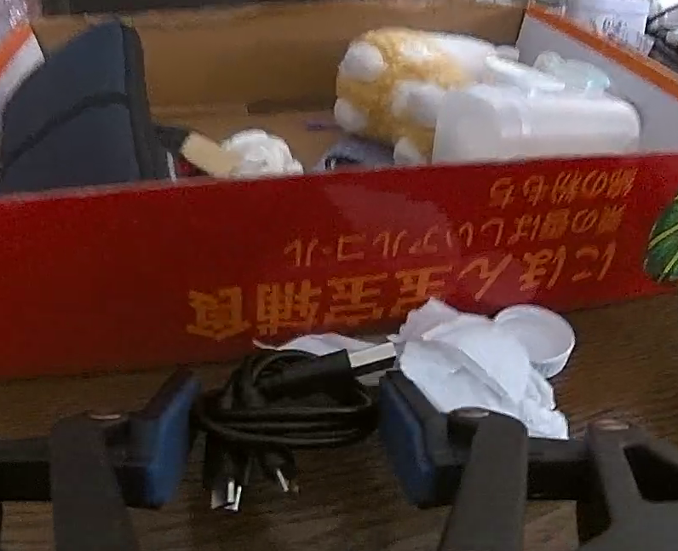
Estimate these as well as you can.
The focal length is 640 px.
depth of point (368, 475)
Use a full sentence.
The camera sees point (368, 475) at a depth of 17.8 cm.
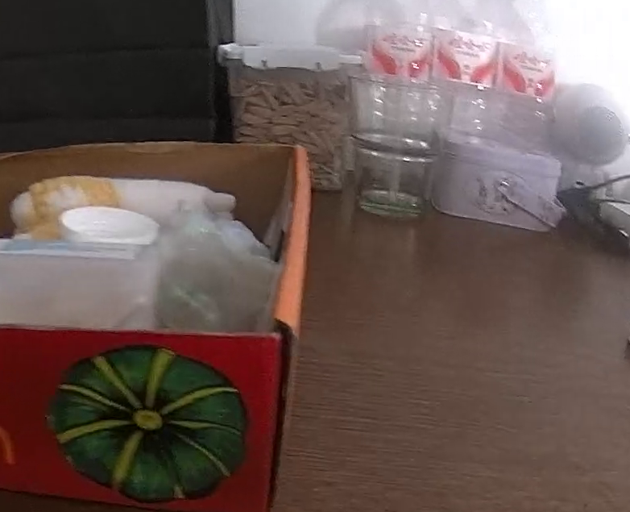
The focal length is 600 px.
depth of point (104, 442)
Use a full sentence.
The camera sees point (104, 442) at a depth of 16.4 cm.
